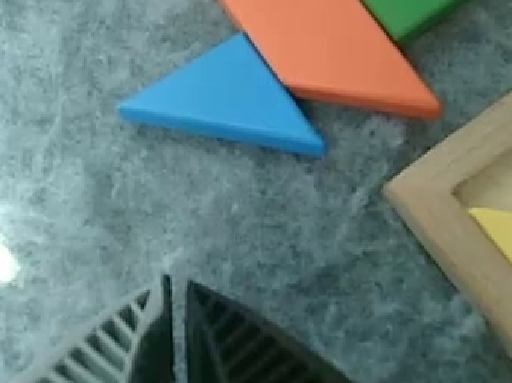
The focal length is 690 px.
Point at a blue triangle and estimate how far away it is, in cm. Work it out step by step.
Position in the image: (225, 101)
Opposite edges: (220, 139), (239, 34)
Size in the image = sqrt((239 - 220)^2 + (139 - 34)^2) = 107 px
Physical size ≈ 2.2 cm
Distance from the camera = focal length * physical size / size in the image = 690 * 2.2 / 107 = 14.2 cm
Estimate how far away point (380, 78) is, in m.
0.139
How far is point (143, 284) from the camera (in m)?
0.139
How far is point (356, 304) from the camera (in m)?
0.137
